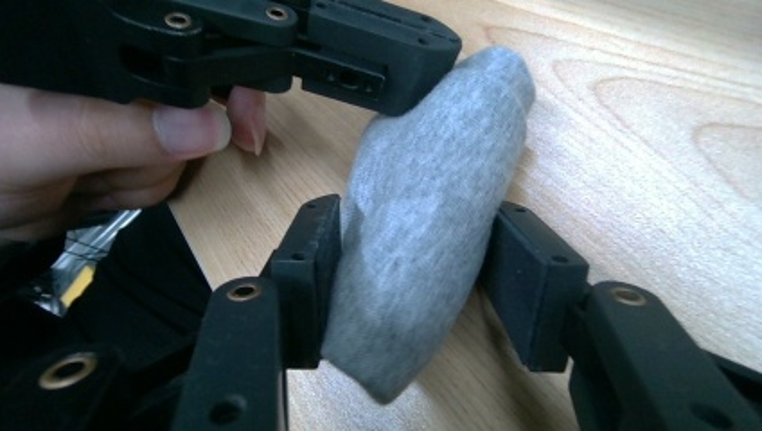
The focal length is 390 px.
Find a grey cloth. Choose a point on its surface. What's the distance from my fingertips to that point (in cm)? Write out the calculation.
Where the fingertips would meet: at (411, 238), depth ~ 11.2 cm
Grey cloth: at (437, 155), depth ~ 8.0 cm
Ahead = object depth - fingertip depth = 8.0 - 11.2 = -3.2 cm
Right of the fingertips ~ 0.3 cm
Down from the fingertips ~ -1.9 cm
Total distance = sqrt(ahead**2 + right**2 + down**2) = sqrt((-3.2)**2 + 0.3**2 + (-1.9)**2) = 3.7 cm
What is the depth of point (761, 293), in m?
0.085
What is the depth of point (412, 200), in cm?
7.7
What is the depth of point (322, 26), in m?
0.096
